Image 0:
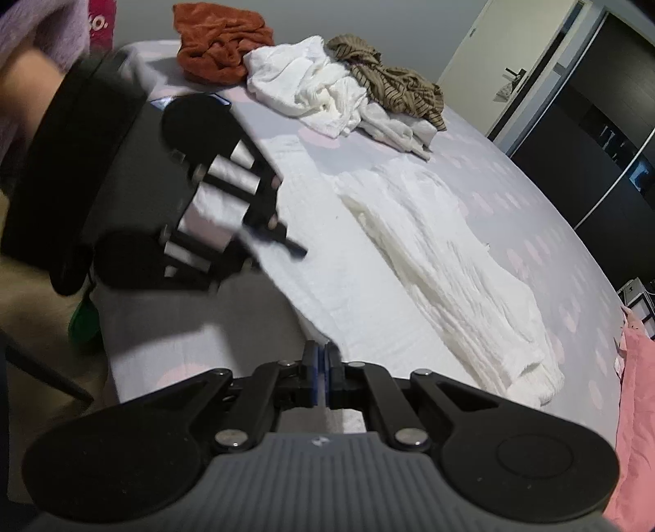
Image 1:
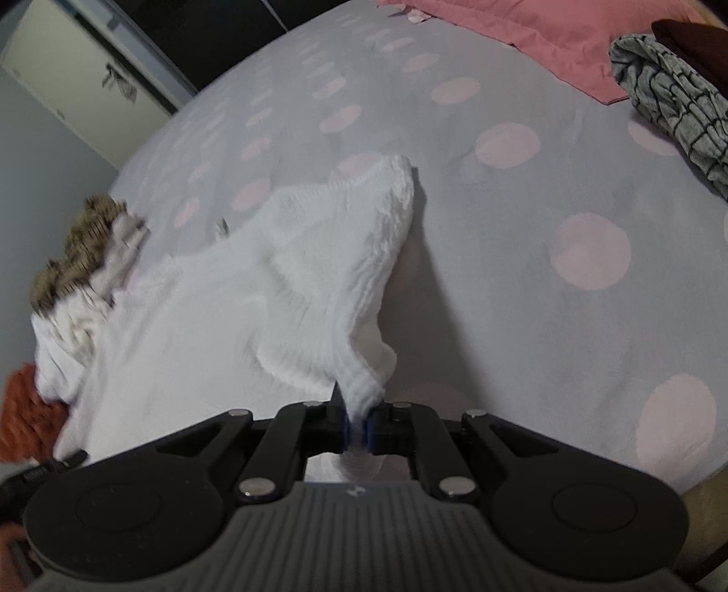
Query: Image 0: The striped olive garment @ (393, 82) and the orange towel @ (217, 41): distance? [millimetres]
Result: 386
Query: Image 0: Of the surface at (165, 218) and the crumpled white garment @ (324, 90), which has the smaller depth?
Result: surface at (165, 218)
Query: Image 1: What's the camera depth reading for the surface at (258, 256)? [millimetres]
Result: 347
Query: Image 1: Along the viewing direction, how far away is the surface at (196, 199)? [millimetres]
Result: 560
